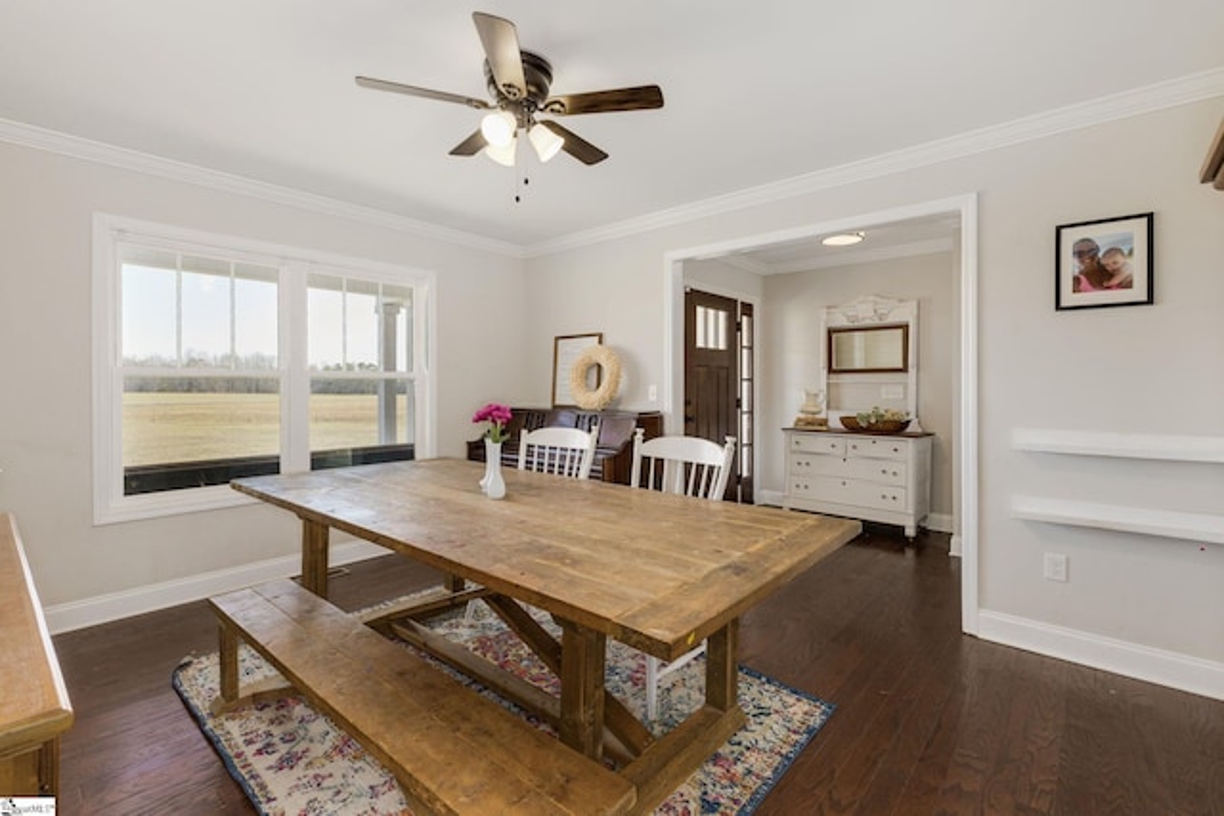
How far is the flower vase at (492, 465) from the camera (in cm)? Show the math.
Opposite edges: (492, 439), (492, 499)
Real size ≈ 22.6 cm
Size in the image = 499 − 439 = 60 px
Focal length ≈ 560 px
Depth = focal length × real size ÷ size in the image = 560 × 22.6 ÷ 60 = 210.9 cm
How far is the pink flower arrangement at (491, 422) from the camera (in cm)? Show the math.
Opposite edges: (471, 419), (512, 419)
Real size ≈ 15.9 cm
Size in the image = 512 − 471 = 41 px
Depth = focal length × real size ÷ size in the image = 560 × 15.9 ÷ 41 = 217.2 cm
